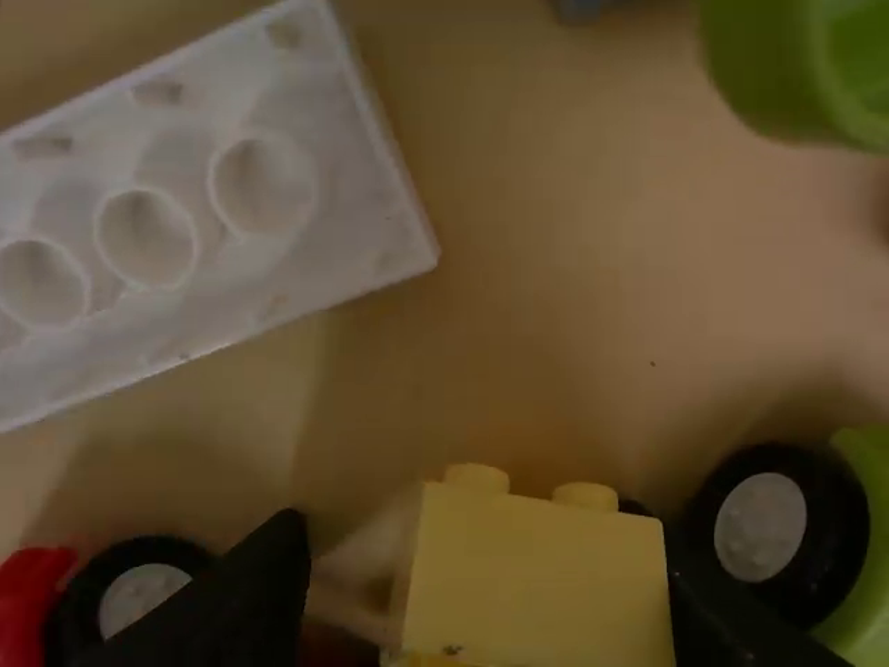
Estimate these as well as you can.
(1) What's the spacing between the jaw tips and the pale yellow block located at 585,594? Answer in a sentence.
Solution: Distance from the claw tips to the pale yellow block located at 585,594 is estimated at 0.035 meters.
